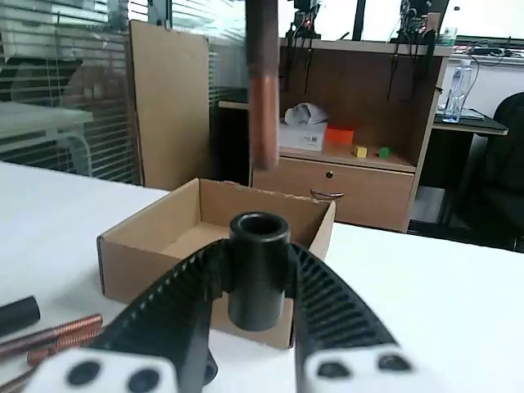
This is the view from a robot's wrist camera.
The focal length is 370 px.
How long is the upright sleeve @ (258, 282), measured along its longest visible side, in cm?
About 4.2cm, I think.

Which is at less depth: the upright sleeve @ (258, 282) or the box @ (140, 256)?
The upright sleeve sits closer.

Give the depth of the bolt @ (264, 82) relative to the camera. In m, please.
Approximately 0.111m.

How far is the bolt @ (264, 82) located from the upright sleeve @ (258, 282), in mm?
Roughly 64mm in a straight line.

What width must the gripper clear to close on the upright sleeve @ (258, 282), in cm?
1.9cm or so.

